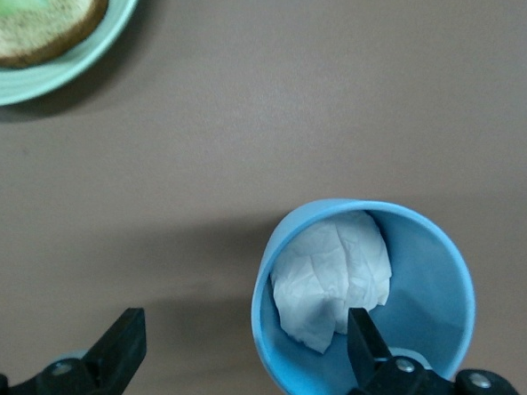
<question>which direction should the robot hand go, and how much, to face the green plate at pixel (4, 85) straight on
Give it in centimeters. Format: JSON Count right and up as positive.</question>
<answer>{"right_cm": -14.7, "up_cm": 11.7}</answer>
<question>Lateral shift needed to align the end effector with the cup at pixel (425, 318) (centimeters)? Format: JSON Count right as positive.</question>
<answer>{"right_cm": 7.7}</answer>
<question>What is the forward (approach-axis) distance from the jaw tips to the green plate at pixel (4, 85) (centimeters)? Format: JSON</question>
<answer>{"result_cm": 4.9}</answer>
